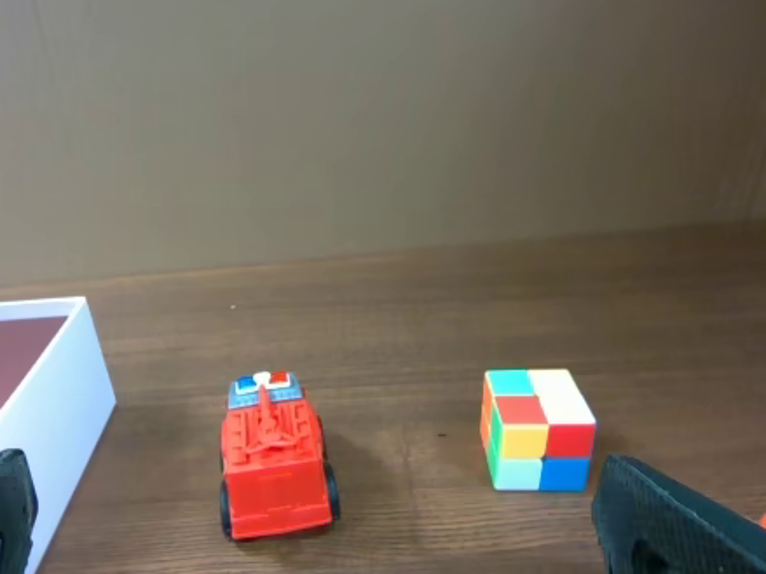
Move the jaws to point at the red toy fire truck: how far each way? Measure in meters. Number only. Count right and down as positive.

-0.020, 0.140

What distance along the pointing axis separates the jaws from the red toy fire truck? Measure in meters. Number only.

0.132

